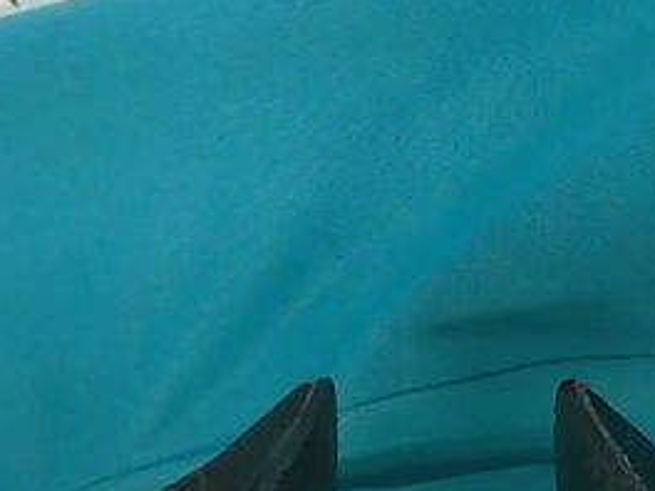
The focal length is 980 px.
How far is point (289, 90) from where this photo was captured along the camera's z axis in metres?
0.187

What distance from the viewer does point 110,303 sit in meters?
0.209

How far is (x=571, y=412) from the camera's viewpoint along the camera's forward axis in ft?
0.425

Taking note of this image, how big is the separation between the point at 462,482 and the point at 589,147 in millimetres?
65

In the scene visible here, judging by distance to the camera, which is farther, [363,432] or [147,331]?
[147,331]

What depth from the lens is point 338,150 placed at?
186 mm

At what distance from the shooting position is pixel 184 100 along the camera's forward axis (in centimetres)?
19.4

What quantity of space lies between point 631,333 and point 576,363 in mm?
11

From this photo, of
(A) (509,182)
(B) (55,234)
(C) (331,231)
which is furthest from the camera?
(B) (55,234)

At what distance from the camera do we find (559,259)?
0.509ft

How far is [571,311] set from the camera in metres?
0.159

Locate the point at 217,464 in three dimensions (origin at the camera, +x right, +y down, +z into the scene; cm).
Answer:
(-1.2, 2.4, 10.9)

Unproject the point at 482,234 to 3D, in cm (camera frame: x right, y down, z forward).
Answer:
(2.6, -0.2, 15.9)

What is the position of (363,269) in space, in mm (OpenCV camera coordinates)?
(7, 5, 187)

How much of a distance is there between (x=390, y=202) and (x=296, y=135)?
0.022m

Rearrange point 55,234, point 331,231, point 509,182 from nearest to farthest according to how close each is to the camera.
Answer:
point 509,182 → point 331,231 → point 55,234

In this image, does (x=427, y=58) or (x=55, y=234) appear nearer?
(x=427, y=58)

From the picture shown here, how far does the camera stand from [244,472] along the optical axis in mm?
106

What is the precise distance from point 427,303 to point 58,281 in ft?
0.287

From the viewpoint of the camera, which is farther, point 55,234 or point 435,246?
point 55,234

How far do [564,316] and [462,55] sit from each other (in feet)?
0.166

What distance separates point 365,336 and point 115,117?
0.068 m

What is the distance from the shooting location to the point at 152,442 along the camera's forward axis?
0.209 metres
